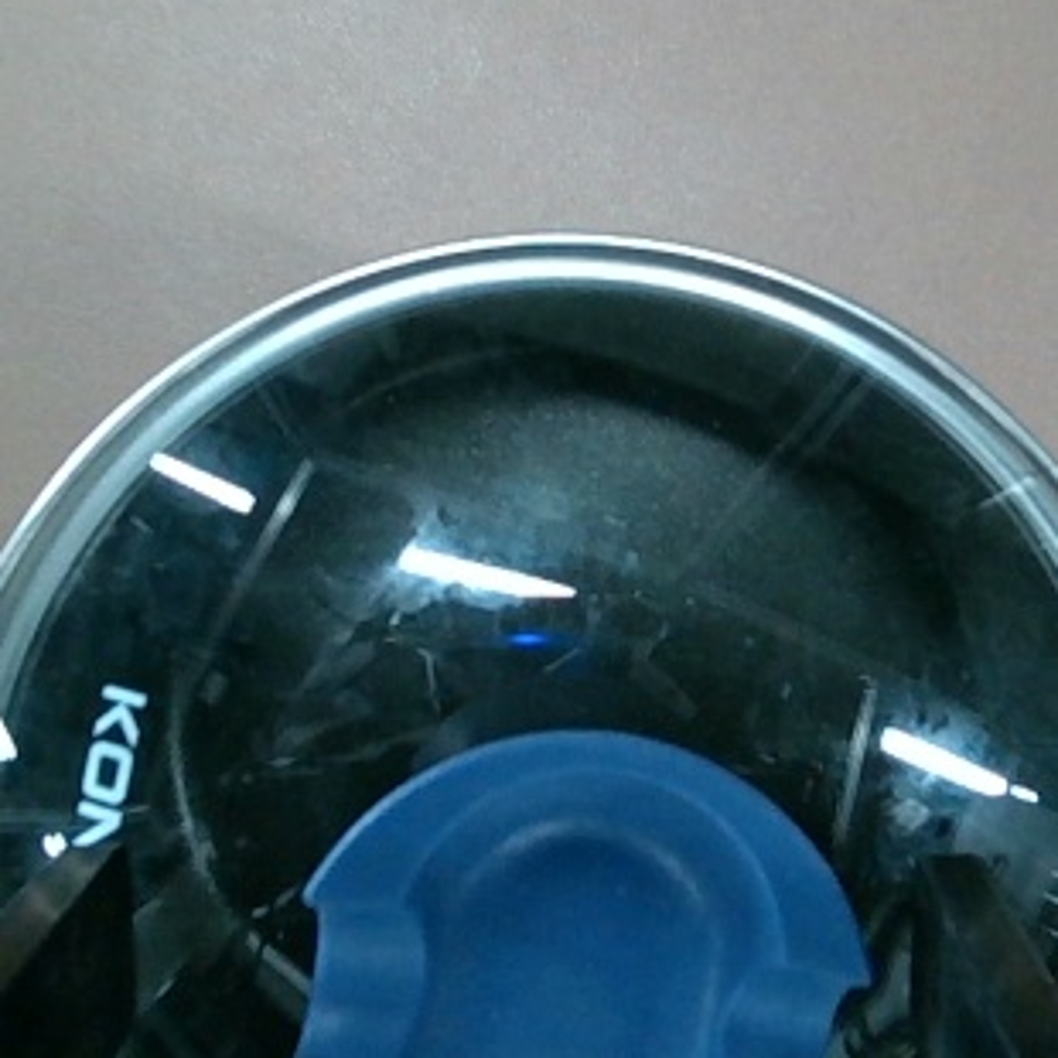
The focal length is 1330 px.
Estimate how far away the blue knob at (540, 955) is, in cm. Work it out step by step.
Real size ~ 5.7 cm
Endpoints: (319, 955), (865, 955)
Size in the image = 865 - 319 = 546 px
Depth = focal length * real size / size in the image = 1330 * 5.7 / 546 = 13.9 cm
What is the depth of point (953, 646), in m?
0.198
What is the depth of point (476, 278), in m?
0.178
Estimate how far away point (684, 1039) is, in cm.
13.8
